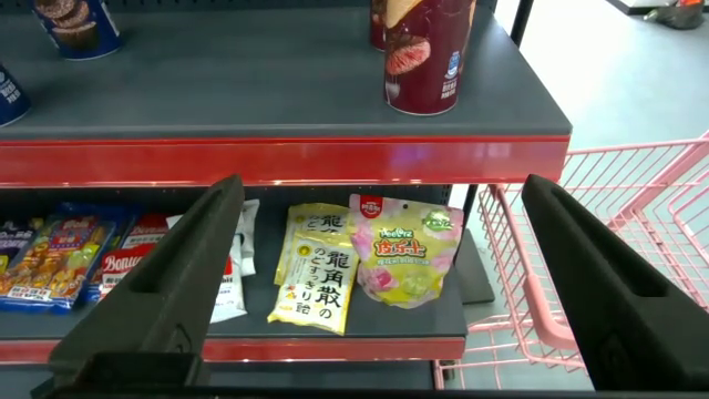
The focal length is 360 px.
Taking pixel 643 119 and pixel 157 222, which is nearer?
pixel 157 222

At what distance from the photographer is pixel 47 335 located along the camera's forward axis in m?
0.61

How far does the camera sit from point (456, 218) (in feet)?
1.74

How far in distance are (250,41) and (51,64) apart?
220 millimetres

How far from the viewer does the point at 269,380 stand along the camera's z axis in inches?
36.39

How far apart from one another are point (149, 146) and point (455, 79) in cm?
25.5

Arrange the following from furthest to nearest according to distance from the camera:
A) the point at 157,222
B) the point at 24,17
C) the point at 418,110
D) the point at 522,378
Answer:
the point at 522,378 → the point at 157,222 → the point at 24,17 → the point at 418,110

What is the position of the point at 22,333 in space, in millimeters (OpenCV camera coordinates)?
(-556, 225, 619)

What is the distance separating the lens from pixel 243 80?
0.36m

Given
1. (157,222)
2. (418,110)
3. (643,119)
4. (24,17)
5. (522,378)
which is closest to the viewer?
(418,110)

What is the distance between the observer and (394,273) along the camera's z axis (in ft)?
1.94

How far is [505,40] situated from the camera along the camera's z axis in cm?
40.7

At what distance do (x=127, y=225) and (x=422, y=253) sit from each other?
0.61 meters

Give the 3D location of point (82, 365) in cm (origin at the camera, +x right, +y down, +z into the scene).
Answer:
(-4.5, 2.8, 6.2)

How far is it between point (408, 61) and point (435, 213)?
0.30m

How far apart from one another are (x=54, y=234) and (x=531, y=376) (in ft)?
4.10

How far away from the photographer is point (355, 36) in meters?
0.43

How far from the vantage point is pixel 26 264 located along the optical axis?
26.74 inches

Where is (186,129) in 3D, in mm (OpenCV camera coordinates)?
(-133, -59, 296)

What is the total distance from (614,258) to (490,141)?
0.715 feet

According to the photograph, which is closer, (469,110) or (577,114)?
(469,110)

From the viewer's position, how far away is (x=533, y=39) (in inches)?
106.80

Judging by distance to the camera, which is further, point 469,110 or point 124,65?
point 124,65
